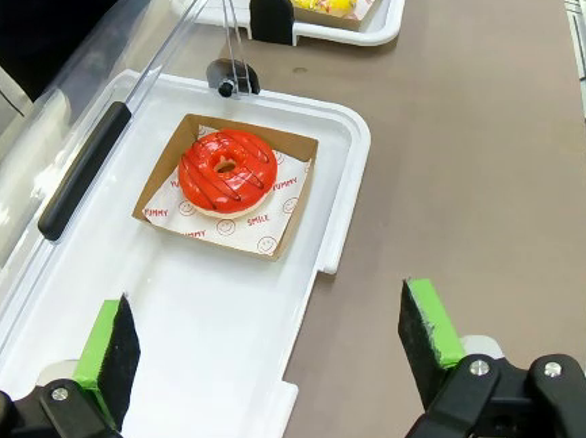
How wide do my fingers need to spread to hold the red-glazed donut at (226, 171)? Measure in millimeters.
90 millimeters
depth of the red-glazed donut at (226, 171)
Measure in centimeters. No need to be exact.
46 centimeters
